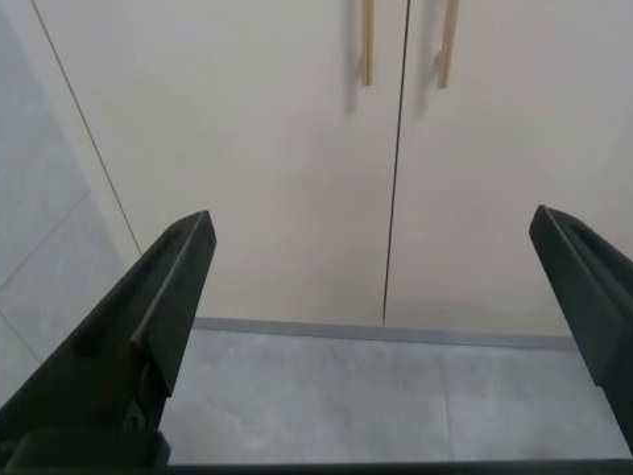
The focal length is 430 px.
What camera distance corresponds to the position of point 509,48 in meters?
0.416

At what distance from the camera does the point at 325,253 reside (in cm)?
63.5

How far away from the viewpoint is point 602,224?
536 millimetres

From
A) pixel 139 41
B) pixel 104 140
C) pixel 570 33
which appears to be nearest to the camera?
pixel 570 33

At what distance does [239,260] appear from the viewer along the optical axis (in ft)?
2.186

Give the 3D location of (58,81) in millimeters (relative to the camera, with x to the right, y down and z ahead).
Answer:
(-300, -182, 511)

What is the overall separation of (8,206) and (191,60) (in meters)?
0.260

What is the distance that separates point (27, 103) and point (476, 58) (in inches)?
19.69

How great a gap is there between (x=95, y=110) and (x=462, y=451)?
727mm

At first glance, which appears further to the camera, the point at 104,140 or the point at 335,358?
the point at 335,358

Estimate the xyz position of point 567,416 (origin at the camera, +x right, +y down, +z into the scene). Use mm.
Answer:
(432, 308, 694)

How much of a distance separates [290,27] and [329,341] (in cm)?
58.1

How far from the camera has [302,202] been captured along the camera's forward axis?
578mm

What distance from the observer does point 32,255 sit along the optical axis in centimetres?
52.1

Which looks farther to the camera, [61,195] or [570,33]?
[61,195]

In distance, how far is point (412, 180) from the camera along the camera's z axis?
0.533 meters

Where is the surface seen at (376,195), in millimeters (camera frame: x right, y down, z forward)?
(79, -54, 556)

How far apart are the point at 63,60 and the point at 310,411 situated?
2.055 feet

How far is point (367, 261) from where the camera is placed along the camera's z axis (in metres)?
0.635

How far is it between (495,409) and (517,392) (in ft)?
0.182

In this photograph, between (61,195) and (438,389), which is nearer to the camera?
(61,195)

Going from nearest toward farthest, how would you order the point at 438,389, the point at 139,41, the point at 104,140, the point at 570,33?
the point at 570,33 → the point at 139,41 → the point at 104,140 → the point at 438,389

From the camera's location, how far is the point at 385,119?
485mm
